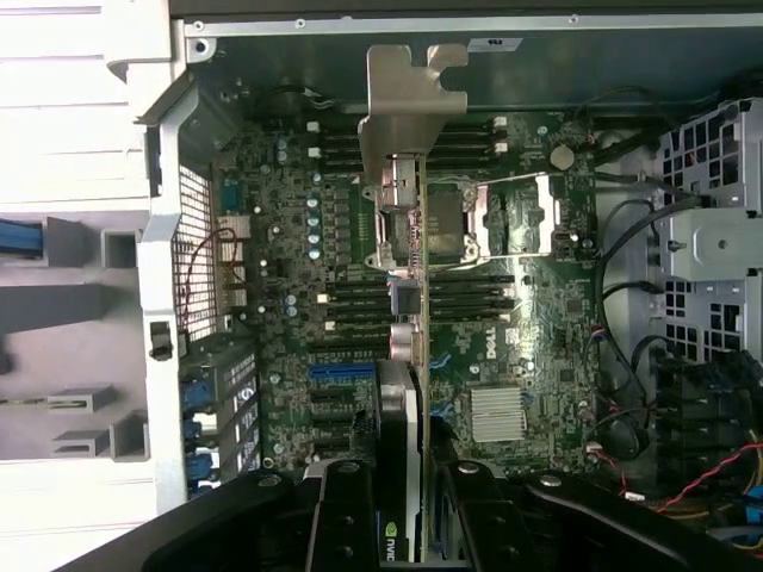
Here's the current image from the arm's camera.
- Tell me if the small silver heatsink would slide into a 3 centimetres opening without touching the sides. True or false?
- false
- Locate any board and estimate the distance from the camera (cm).
- (537, 322), 39 centimetres
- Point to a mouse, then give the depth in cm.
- No mouse in view, so I can't say.
